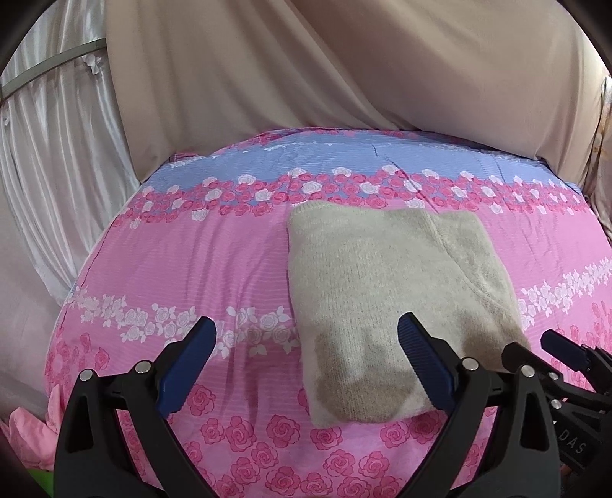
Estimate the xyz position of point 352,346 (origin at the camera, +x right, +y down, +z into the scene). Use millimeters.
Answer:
(34, 71, 161)

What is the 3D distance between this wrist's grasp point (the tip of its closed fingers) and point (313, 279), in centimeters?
8.7

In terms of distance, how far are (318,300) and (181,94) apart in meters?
0.599

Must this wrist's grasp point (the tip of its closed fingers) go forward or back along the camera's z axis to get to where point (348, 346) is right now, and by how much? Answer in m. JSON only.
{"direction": "forward", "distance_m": 0.031}

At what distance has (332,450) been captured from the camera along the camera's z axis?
0.162 m

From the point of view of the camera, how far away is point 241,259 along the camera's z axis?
12.39 inches

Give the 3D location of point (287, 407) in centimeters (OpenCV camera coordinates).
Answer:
(-1.8, 15.5, 19.5)

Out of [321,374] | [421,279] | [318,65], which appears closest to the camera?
[321,374]

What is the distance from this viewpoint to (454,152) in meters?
0.476

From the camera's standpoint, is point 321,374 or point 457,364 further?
point 321,374

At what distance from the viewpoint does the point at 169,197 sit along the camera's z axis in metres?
0.446

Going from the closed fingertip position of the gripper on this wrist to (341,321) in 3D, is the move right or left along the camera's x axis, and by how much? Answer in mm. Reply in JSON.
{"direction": "right", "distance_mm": 28}

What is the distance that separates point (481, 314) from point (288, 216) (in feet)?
0.896

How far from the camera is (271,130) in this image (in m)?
0.595

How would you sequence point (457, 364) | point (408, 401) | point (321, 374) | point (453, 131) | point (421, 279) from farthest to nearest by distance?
point (453, 131)
point (421, 279)
point (321, 374)
point (408, 401)
point (457, 364)

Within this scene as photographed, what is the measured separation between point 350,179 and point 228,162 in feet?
0.918

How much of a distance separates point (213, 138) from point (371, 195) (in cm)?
48.0

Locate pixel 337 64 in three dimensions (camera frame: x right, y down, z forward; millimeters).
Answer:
(70, -426, 415)

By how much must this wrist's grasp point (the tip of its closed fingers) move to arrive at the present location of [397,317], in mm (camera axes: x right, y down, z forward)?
(72, 18, 39)

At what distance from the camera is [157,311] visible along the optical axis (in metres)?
0.269

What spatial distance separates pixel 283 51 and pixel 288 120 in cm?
20.8

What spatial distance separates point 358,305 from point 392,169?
0.350 meters

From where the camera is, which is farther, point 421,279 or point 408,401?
point 421,279

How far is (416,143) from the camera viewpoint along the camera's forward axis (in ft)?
1.721

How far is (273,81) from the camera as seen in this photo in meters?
0.472

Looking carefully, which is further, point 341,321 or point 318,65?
point 318,65

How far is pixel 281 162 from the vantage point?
0.476 metres
